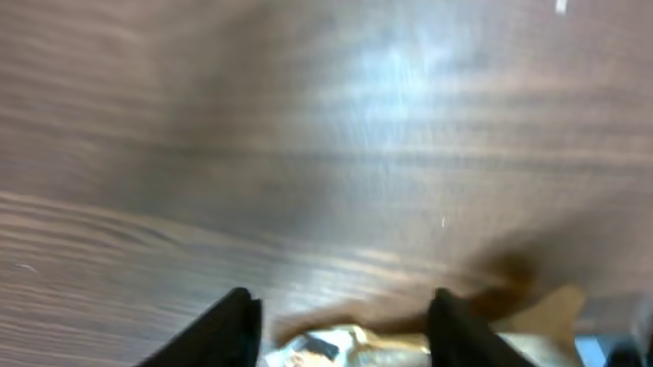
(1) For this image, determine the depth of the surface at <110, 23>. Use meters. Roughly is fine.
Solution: 0.17 meters
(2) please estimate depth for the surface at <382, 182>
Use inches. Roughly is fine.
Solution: 8 inches
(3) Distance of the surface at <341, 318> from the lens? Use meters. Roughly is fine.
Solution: 0.22 meters
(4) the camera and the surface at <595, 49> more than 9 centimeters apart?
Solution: Yes
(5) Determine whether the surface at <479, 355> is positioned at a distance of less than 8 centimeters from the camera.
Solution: Yes
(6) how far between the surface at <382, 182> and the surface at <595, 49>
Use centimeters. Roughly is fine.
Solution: 14 centimeters
